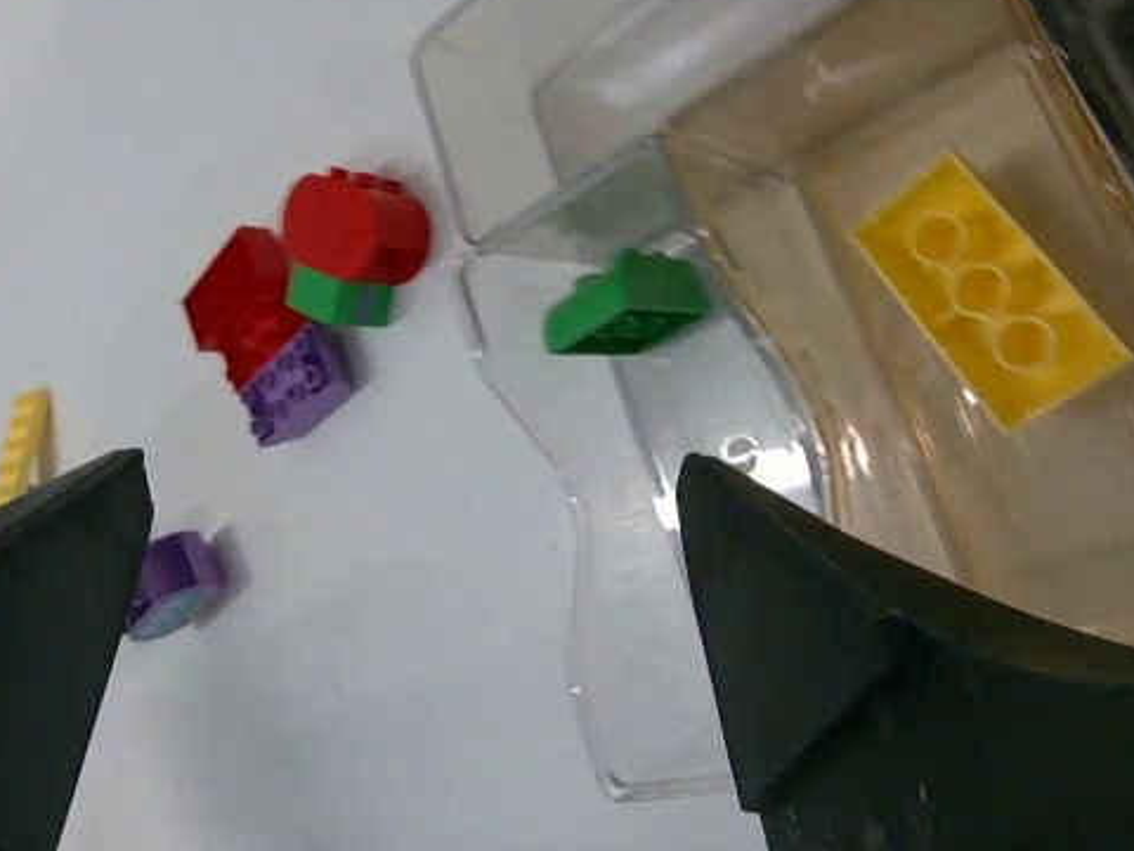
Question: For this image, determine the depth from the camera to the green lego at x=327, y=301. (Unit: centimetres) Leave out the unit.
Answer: 38

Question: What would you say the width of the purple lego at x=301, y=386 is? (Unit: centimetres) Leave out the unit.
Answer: 4

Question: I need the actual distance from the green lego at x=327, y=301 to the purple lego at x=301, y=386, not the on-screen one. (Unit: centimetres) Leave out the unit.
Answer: 5

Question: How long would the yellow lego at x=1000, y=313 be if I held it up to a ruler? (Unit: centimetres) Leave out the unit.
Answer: 6

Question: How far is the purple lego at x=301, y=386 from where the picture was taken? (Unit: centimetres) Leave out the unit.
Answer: 41

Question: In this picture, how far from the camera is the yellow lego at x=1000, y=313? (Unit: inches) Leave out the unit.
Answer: 8

